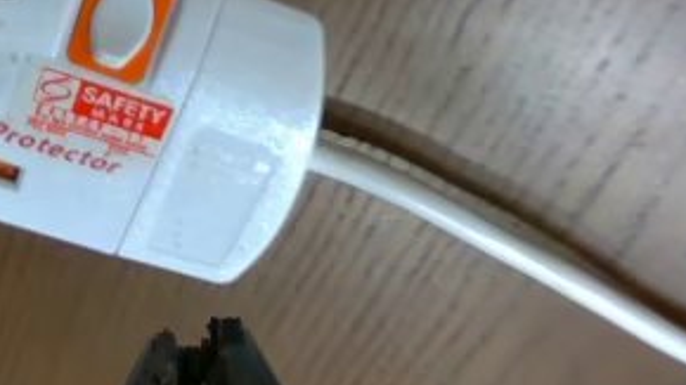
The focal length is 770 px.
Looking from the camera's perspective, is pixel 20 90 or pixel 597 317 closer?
pixel 20 90

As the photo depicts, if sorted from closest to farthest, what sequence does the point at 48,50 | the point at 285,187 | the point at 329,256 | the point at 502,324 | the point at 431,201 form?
the point at 48,50, the point at 285,187, the point at 431,201, the point at 329,256, the point at 502,324

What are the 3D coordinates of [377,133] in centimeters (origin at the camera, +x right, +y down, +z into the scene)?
(0.7, -1.4, 18.9)

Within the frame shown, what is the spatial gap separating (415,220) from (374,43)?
5.3 cm

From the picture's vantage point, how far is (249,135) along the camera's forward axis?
0.153 metres

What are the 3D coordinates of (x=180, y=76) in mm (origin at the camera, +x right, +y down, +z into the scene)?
(-31, -22, 143)

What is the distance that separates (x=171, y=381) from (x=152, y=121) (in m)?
0.078

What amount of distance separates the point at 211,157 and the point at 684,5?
0.362ft

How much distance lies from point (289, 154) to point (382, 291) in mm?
74

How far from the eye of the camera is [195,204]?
0.531 ft

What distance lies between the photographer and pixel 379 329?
0.229 meters

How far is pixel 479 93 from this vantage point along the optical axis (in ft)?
0.616

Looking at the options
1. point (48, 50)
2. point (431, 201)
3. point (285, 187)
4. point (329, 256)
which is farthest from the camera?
point (329, 256)

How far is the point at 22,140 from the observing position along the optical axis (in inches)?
5.70

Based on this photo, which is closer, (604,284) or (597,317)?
(604,284)

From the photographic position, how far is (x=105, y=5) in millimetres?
135

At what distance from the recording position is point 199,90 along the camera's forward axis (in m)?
0.145

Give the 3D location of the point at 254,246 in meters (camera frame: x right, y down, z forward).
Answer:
(-0.020, 0.012, 0.171)

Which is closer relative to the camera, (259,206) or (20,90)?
(20,90)

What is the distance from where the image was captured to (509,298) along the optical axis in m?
0.230

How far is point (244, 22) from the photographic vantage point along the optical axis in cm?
14.4

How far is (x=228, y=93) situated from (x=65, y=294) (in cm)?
9.0

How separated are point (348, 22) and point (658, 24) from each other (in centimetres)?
7.0
